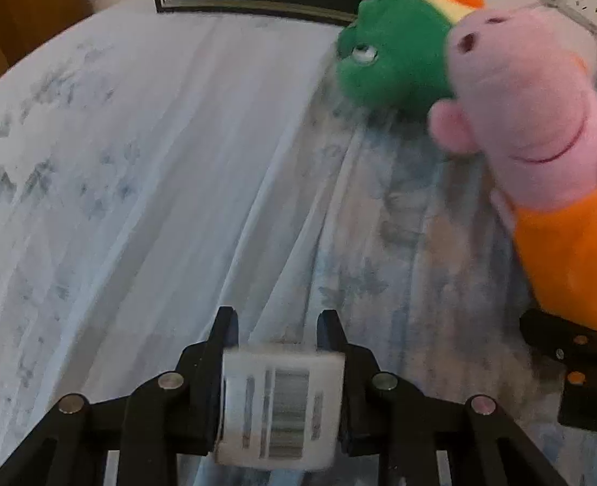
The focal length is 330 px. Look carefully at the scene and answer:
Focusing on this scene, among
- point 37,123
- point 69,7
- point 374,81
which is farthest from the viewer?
point 69,7

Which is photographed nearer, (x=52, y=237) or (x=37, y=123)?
(x=52, y=237)

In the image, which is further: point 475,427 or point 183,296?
point 183,296

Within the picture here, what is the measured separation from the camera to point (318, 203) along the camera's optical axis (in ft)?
0.57

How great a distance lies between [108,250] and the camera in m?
0.15

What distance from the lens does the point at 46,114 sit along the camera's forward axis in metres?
0.21

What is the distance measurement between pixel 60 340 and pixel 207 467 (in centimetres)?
9.3

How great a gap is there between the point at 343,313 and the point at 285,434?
0.08 metres

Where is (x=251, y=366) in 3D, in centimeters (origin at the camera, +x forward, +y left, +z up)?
(7.7, 1.1, -3.0)

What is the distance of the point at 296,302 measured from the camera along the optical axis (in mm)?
148

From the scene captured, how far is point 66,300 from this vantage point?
0.14 meters

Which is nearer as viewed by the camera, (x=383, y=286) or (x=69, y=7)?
(x=383, y=286)

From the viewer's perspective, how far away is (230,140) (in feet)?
0.64

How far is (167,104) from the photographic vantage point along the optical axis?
21.0 cm

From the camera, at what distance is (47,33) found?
1.058ft

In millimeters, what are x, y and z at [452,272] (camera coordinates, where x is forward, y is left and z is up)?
(160, -80, -15)

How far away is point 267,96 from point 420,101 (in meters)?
0.10

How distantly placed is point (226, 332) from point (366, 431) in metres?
0.05

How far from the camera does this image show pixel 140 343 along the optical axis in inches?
5.24

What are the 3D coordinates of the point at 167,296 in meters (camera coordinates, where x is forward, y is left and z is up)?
(0.145, 0.060, -0.025)

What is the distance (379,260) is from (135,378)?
127 millimetres

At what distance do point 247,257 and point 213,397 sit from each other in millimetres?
88

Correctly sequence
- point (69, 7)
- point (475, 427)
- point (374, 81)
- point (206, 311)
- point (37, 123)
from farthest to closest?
1. point (69, 7)
2. point (37, 123)
3. point (374, 81)
4. point (206, 311)
5. point (475, 427)
